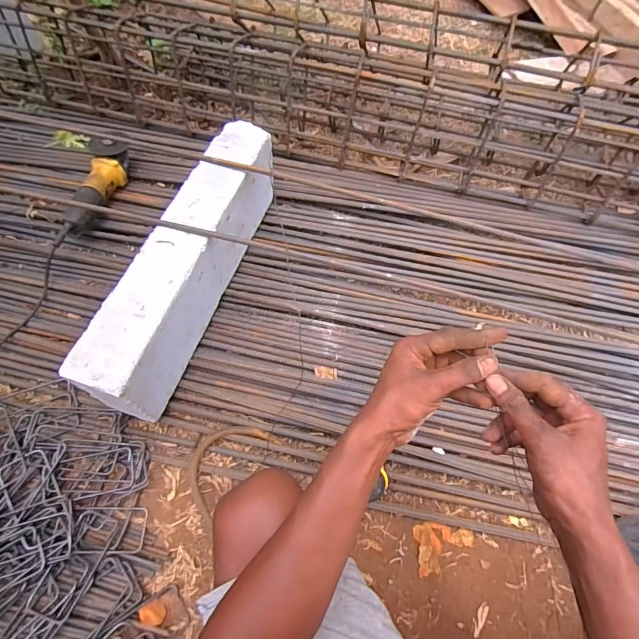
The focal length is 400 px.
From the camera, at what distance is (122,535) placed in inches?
27.35

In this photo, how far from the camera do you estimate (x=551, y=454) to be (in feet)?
1.074

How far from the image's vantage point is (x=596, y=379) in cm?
85.8

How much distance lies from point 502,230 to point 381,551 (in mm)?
794

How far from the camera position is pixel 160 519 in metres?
0.724

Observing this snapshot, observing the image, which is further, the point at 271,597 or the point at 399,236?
the point at 399,236

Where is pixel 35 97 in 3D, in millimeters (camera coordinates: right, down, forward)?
(-932, -728, 1306)

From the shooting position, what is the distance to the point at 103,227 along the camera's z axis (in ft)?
3.148

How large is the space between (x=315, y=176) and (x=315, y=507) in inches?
34.98

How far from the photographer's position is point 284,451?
779 millimetres

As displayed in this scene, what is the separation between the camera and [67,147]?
1.179m

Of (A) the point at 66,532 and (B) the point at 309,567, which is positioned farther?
(A) the point at 66,532

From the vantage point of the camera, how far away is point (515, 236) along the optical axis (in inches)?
39.82

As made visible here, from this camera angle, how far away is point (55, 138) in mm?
1200

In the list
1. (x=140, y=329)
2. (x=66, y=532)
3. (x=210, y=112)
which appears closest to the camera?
(x=140, y=329)

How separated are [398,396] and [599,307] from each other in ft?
2.678

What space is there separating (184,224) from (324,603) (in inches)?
23.59

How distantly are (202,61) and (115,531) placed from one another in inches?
49.49

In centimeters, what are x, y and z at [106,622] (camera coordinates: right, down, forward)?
(-33.8, 48.1, 63.2)

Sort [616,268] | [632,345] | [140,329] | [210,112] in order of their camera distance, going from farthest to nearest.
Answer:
[210,112] → [616,268] → [632,345] → [140,329]

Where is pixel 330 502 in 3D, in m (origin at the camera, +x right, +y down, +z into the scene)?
(0.010, 0.167, 0.365)

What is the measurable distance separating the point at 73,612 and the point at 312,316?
0.652 meters

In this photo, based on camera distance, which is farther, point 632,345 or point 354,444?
point 632,345
